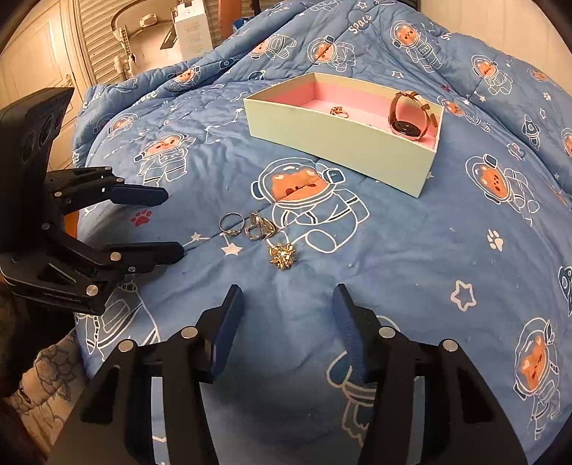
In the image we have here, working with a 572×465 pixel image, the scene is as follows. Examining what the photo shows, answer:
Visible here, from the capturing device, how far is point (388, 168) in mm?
169

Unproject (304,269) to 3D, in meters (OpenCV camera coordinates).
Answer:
(0.011, 0.022, 0.134)

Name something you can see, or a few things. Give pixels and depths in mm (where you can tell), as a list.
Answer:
- rose-gold watch (410, 113): 233 mm
- white box (190, 29)
- shuttered cabinet (101, 34)
- small gold ring (339, 111)
- silver ring (232, 224)

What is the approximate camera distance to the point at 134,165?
231 millimetres

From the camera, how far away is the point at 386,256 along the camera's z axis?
0.134m

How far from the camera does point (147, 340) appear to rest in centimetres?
10.4

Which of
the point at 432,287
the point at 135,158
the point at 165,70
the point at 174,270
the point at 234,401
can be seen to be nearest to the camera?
the point at 234,401

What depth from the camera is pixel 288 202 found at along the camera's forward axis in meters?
0.174

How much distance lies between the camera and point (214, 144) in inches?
9.41

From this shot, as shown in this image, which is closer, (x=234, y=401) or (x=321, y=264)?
(x=234, y=401)

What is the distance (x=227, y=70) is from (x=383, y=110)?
15.94 inches

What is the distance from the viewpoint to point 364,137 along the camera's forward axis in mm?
163

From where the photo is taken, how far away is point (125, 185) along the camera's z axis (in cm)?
15.1

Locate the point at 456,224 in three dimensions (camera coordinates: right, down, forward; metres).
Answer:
(0.137, -0.006, 0.143)

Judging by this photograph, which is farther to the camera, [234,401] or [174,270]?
[174,270]

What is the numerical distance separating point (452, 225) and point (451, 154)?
12.1cm

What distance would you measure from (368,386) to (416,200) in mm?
147

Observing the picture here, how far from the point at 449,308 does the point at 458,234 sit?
6.5 centimetres
